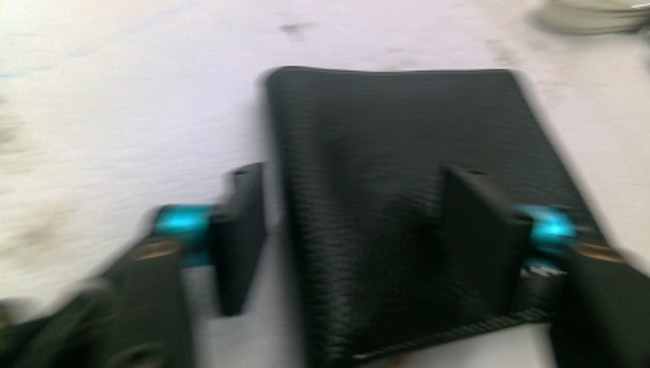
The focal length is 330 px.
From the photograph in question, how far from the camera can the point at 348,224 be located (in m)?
0.092

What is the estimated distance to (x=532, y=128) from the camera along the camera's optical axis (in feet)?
0.470

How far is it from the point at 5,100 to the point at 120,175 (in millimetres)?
50

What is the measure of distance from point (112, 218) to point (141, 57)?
0.070 meters

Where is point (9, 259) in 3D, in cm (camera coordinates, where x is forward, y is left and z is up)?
(9.1, 8.6, -2.1)

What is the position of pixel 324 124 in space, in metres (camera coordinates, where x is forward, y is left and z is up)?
(0.112, 0.000, 0.020)

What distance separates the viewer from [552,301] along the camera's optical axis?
6.2 cm

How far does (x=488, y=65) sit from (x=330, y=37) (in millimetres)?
85

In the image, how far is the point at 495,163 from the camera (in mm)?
119

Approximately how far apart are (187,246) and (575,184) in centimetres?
14.5

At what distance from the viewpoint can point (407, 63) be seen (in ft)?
0.534

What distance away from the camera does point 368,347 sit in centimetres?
8.9

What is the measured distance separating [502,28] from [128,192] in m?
0.212

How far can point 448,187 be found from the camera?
9.2cm

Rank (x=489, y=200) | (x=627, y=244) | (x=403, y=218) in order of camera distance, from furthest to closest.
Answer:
1. (x=627, y=244)
2. (x=403, y=218)
3. (x=489, y=200)

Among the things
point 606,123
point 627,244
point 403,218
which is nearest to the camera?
point 403,218

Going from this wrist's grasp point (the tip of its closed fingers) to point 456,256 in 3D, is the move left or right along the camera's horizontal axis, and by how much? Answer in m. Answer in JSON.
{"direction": "right", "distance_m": 0.025}

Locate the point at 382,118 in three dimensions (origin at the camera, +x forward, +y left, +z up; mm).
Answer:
(118, -20, 23)

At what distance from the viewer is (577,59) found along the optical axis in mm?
196

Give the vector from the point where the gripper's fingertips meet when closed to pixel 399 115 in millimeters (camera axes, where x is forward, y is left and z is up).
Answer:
(10, -18, 33)

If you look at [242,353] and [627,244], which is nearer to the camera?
[242,353]

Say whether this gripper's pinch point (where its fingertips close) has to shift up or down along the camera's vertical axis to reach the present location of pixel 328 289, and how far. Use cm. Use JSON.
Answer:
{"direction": "down", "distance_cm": 2.2}

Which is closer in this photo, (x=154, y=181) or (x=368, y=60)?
(x=154, y=181)

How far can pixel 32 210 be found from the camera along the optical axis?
9.8 cm

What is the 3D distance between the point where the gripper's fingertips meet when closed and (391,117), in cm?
3.6

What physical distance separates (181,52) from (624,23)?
0.882ft
